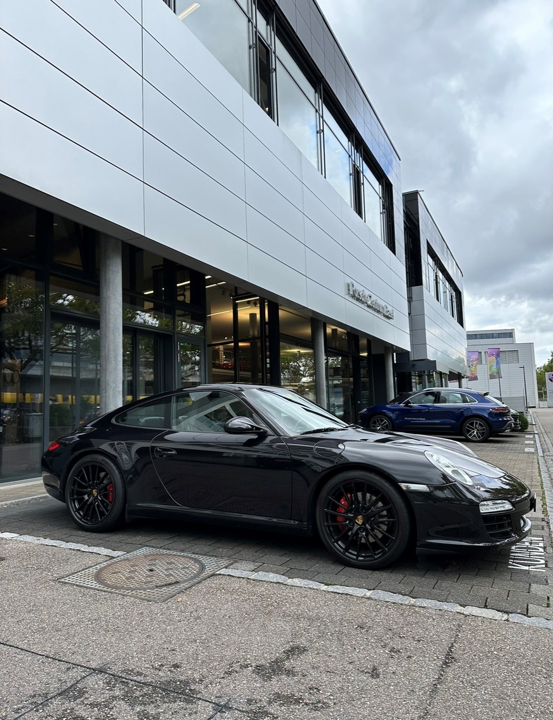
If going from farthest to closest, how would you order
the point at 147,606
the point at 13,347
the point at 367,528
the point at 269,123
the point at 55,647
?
the point at 269,123, the point at 13,347, the point at 367,528, the point at 147,606, the point at 55,647

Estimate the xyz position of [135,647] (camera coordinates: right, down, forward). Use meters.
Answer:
(-0.70, 1.43, 2.64)

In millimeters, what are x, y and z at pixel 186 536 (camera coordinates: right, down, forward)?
(-783, 1547, 4656)

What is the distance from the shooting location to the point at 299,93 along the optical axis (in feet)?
55.0

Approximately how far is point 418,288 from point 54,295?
28.2 m

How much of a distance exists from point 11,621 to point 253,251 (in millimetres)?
9982

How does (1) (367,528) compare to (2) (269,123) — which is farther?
(2) (269,123)

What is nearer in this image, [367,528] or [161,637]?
[161,637]

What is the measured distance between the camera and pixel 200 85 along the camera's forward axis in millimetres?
10320

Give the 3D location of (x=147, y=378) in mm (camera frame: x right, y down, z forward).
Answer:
(-2783, 401, 11539)

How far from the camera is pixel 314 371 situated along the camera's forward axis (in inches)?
694

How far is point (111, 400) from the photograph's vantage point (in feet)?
26.7

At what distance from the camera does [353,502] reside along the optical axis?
378 cm

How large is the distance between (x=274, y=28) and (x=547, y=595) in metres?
16.0

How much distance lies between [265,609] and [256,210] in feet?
34.4

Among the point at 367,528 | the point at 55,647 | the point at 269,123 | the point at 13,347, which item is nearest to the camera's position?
the point at 55,647

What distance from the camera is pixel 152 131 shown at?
8.71m

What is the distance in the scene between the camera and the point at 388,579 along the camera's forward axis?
11.7 feet

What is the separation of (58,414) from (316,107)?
14.3m

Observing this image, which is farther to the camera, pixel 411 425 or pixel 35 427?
pixel 411 425

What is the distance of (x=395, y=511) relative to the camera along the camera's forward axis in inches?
143

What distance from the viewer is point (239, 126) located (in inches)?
466

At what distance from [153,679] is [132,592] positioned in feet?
3.62
